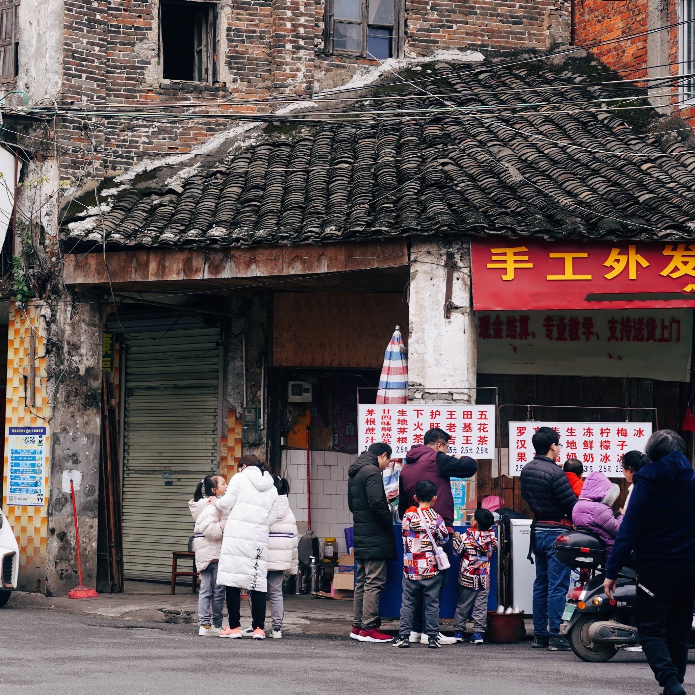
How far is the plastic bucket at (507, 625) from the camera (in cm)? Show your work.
Endpoints: (488, 627), (523, 628)
Actual size ≈ 31.7 cm
Size in pixels = √((523 − 488)² + (628 − 627)²) = 35 px
Focal length ≈ 1240 px
Distance from the camera = focal length × actual size / size in pixels = 1240 × 31.7 / 35 = 1123.1 cm
